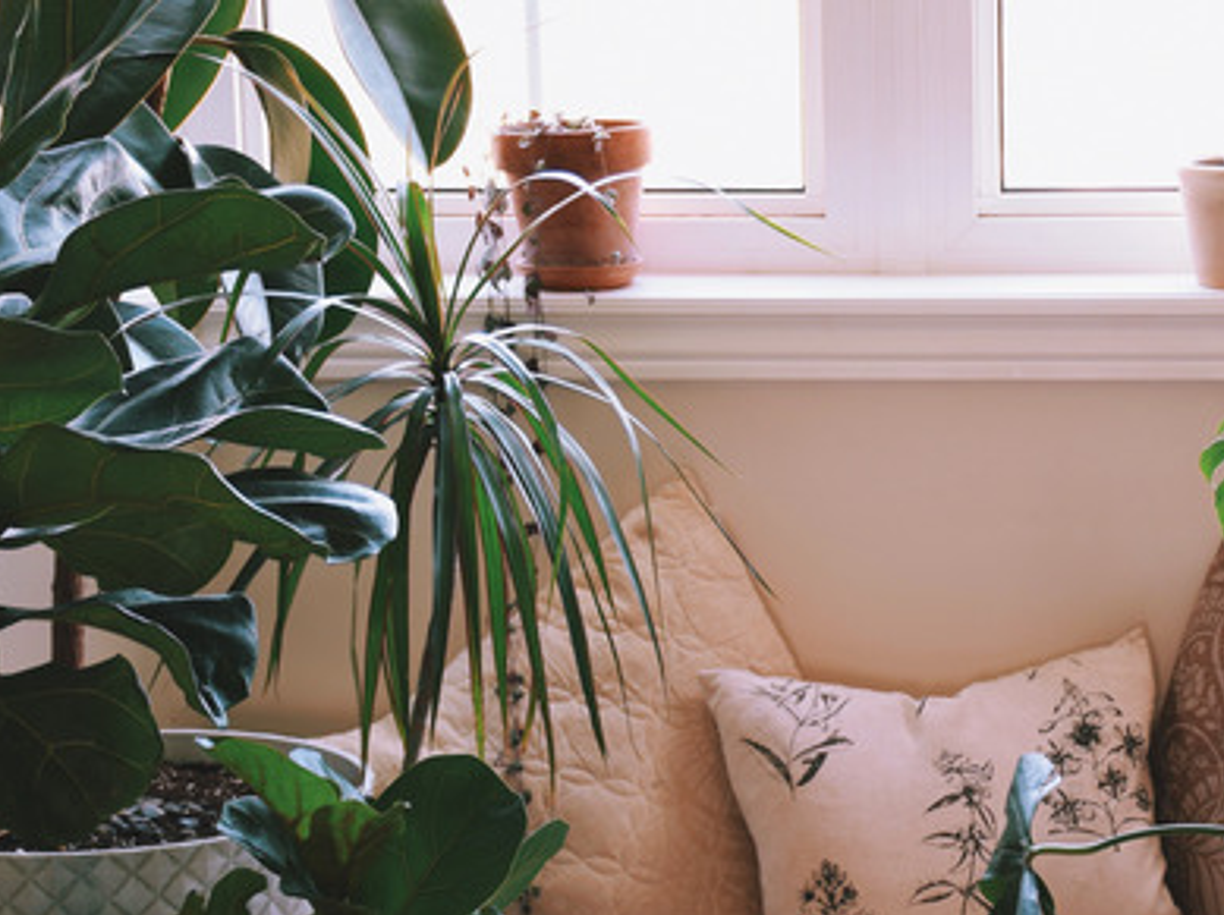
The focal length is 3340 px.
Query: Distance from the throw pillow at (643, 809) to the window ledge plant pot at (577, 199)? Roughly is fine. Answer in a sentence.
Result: I'd say 50 centimeters.
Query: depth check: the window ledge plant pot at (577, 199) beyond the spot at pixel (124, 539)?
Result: Yep.
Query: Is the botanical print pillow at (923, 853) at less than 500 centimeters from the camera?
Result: Yep.
